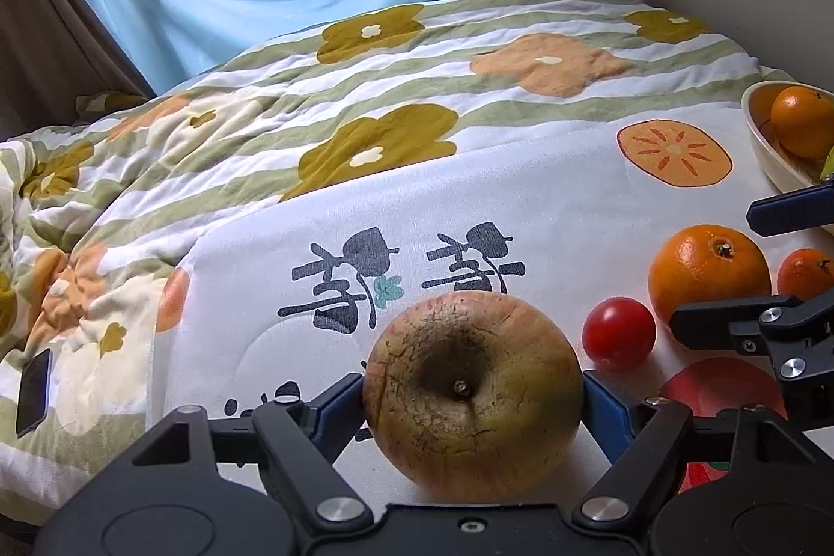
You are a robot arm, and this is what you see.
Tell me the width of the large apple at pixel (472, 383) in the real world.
The large apple at pixel (472, 383) is approximately 6.5 cm in width.
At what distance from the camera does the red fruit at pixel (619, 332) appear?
Along the camera's viewing axis, the red fruit at pixel (619, 332) is 17.5 cm out.
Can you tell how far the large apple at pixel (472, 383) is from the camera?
The range from the camera to the large apple at pixel (472, 383) is 12.4 cm.
